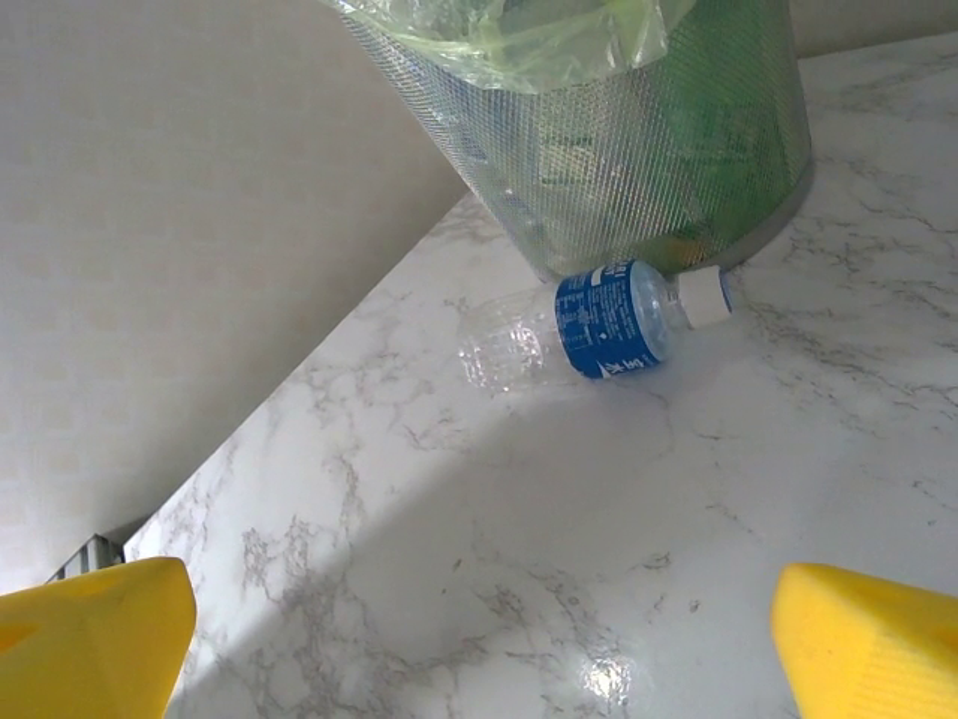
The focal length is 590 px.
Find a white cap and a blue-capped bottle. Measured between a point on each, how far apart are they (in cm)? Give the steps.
White cap: pixel (704, 295), depth ≈ 31.1 cm
Blue-capped bottle: pixel (609, 321), depth ≈ 32.0 cm
Gap in the image plane ≈ 5.0 cm
Depth gap = 32.0 - 31.1 = 0.9 cm
Straight-line distance = sqrt(gap in the image plane^2 + depth gap^2) = sqrt(5.0^2 + 0.9^2) = 5.1 cm
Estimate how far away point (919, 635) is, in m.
0.067
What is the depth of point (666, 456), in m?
0.306
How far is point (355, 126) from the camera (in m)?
0.678
